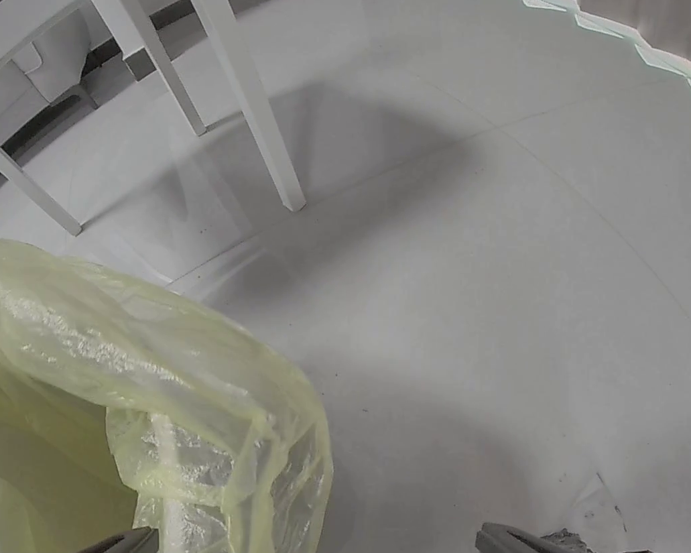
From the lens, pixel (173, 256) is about 51 cm away.
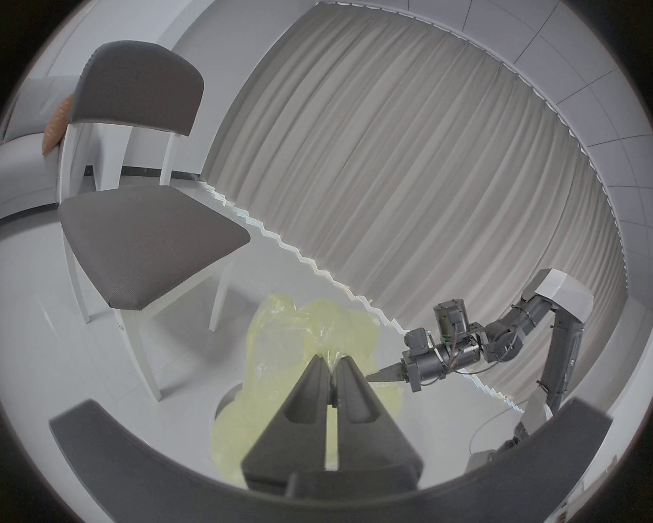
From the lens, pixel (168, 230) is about 27 cm away.
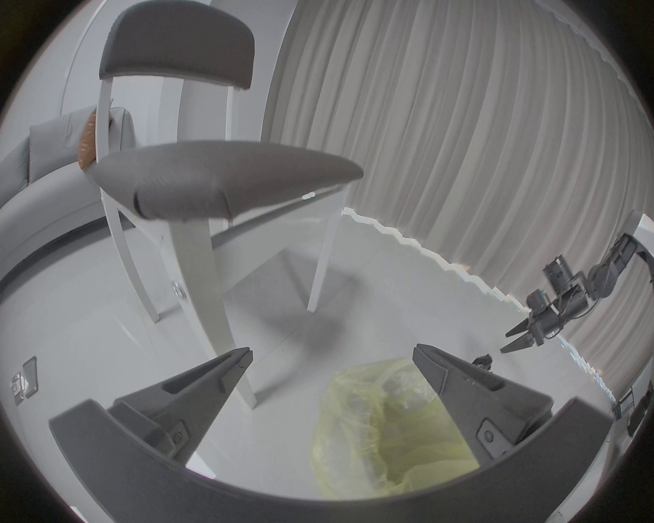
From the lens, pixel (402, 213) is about 129 cm away.
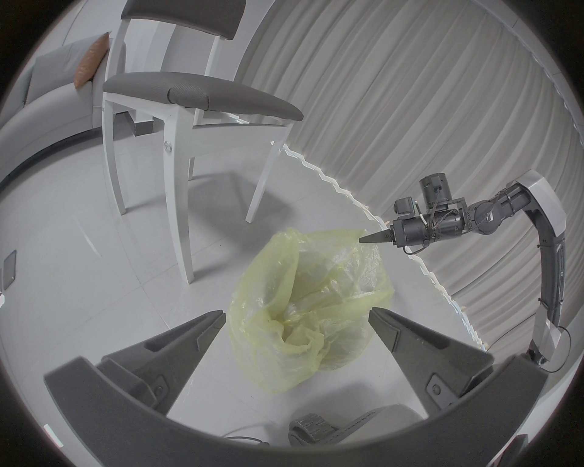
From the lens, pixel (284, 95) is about 126 cm away.
